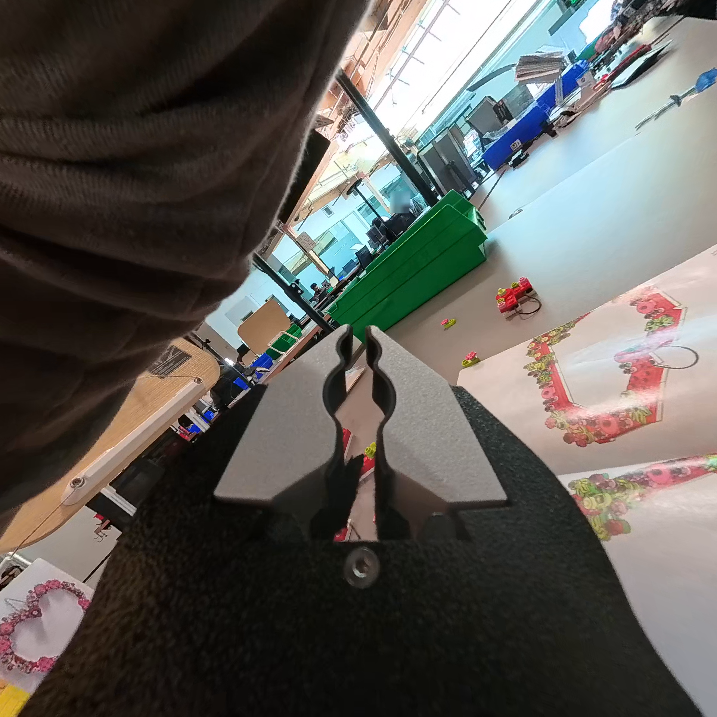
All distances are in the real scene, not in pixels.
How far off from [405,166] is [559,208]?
4.139ft

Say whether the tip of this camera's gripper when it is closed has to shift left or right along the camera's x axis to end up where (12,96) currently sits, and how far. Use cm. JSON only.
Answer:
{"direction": "left", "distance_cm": 6.0}

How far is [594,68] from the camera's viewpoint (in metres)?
1.284

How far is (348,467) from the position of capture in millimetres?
279

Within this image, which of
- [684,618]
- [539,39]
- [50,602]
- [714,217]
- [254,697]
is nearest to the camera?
[254,697]

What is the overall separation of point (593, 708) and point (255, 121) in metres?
0.116

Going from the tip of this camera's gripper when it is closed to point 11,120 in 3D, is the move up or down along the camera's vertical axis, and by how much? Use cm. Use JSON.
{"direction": "up", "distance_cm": 2.7}

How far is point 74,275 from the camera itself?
0.235 ft

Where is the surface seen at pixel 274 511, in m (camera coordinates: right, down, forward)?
(-0.017, 0.032, 0.062)

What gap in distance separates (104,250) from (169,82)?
39mm

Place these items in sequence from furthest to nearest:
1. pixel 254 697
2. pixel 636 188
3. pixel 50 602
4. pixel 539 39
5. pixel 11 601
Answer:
pixel 539 39 → pixel 50 602 → pixel 11 601 → pixel 636 188 → pixel 254 697

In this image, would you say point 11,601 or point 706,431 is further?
point 11,601

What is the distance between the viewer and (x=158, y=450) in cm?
289.2

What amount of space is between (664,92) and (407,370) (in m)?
0.896

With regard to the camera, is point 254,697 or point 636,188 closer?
point 254,697

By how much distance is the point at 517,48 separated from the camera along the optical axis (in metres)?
4.640

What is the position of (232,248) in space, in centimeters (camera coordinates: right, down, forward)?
(-3.8, -3.3, 9.1)

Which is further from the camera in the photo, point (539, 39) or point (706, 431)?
point (539, 39)

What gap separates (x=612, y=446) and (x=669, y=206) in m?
0.227

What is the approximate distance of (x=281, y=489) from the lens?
6.5 centimetres

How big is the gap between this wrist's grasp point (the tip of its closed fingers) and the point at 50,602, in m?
0.492

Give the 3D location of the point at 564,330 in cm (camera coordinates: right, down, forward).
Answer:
(14.6, -2.0, 21.3)

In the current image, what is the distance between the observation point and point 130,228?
0.071 metres

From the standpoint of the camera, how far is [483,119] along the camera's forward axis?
220.7cm

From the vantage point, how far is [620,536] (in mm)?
108

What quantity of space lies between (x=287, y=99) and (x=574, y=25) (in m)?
6.773

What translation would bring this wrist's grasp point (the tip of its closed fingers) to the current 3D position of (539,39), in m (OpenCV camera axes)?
(2.672, -4.714, 4.301)
